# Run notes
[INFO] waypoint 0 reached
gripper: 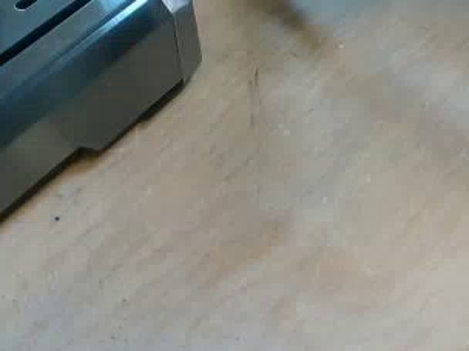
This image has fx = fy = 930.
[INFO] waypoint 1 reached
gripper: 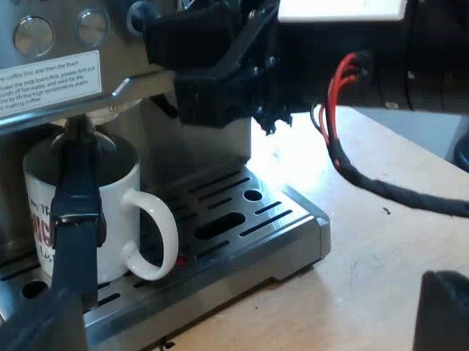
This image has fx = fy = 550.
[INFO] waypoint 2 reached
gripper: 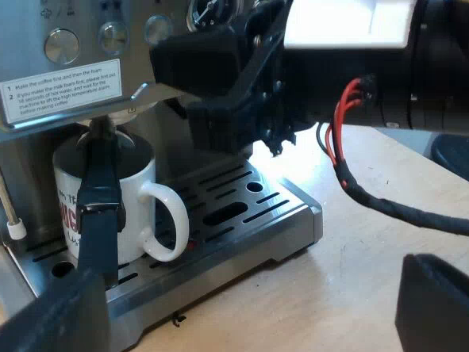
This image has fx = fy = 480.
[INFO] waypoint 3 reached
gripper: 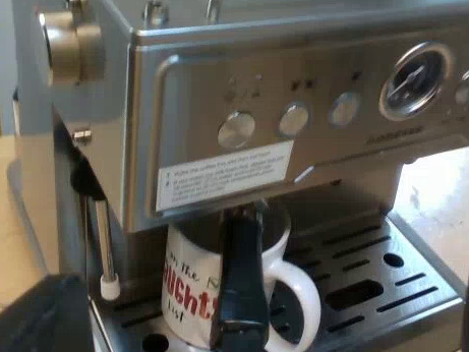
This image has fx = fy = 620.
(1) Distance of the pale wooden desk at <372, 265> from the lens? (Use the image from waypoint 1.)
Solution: 0.556 metres
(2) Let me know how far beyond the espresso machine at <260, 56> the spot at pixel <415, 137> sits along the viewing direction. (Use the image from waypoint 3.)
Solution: 0.092 metres
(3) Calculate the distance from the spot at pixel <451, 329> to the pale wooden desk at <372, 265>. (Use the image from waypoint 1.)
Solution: 0.469 metres
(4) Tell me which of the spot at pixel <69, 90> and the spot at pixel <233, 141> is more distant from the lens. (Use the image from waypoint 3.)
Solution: The spot at pixel <69, 90>
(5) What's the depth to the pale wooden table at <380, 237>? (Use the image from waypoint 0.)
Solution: 0.396 metres
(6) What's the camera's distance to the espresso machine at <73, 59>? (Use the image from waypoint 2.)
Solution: 0.269 metres
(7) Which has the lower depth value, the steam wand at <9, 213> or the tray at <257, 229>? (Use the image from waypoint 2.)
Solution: The steam wand
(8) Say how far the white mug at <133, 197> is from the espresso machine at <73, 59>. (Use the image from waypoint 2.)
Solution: 0.144 metres
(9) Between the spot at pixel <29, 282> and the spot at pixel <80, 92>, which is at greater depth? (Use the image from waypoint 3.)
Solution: The spot at pixel <29, 282>
